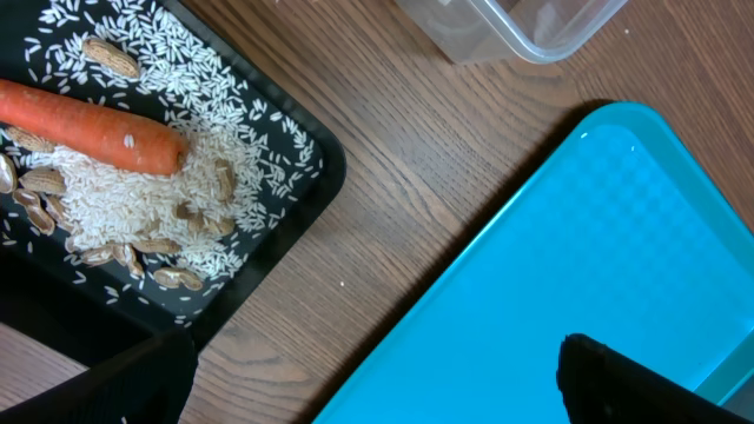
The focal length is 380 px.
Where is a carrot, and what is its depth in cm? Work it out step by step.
Location: (98, 130)
Opposite edges: (82, 152), (95, 105)
Size in pixels = sqrt((95 - 82)^2 + (152 - 105)^2) = 49 px
True size: about 2.6 cm
Distance from the camera = focal length * true size / size in pixels = 380 * 2.6 / 49 = 20.2 cm
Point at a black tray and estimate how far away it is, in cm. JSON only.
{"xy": [55, 310], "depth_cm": 22.2}
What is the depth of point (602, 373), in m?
0.078
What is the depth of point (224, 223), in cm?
23.9
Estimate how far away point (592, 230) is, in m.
0.297
